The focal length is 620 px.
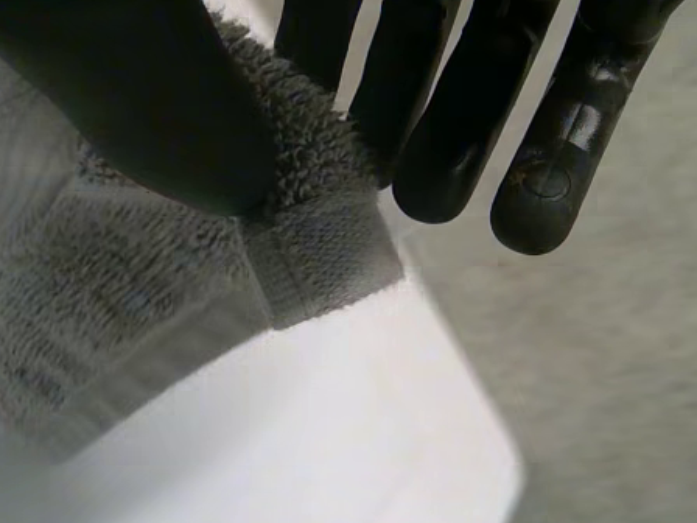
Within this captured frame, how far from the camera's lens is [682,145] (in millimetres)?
612

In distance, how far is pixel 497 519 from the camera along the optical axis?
671 mm

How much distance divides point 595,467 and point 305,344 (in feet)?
1.37

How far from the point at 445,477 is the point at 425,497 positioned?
48 millimetres

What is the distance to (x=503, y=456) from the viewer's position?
0.74 meters

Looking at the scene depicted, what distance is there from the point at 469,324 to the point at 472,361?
4.9cm

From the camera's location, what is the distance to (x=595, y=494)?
29.46 inches

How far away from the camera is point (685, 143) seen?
24.03 inches

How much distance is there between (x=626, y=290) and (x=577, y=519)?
0.990ft

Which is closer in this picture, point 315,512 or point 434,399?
point 315,512

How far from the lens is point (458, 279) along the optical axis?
762 millimetres

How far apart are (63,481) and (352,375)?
0.29m

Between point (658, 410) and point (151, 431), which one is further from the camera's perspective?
point (658, 410)

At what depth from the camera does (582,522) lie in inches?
30.08

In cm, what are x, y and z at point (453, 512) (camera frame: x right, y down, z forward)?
(10.3, 24.6, 61.0)

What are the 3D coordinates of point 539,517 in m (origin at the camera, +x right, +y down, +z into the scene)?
(0.243, 0.326, 0.793)

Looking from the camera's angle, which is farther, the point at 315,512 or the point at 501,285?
the point at 501,285

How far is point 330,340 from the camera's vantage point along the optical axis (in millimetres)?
581

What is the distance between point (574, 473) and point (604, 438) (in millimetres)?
63

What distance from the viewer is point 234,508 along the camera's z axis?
1.367 feet

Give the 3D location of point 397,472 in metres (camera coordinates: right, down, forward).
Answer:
(0.045, 0.193, 0.569)
